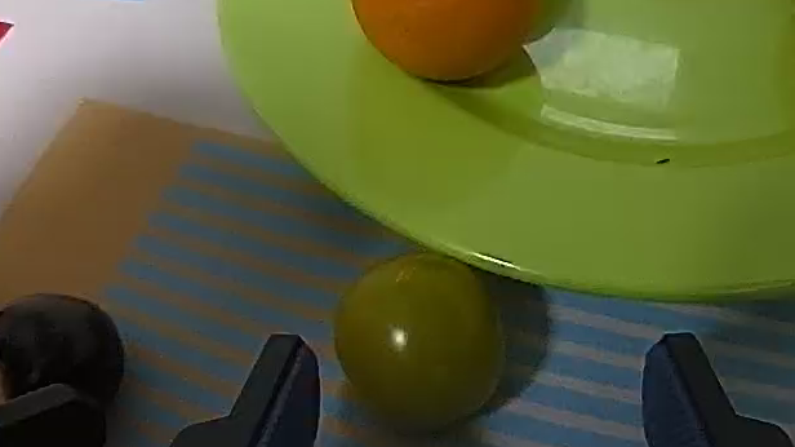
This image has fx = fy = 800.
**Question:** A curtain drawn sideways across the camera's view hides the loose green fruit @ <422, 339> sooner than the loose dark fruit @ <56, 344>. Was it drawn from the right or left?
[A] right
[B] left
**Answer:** [A] right

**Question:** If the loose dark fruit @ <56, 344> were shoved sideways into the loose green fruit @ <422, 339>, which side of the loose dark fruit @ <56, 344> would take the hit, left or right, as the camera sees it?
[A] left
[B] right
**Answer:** [B] right

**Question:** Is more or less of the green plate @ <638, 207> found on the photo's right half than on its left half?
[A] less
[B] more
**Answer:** [B] more

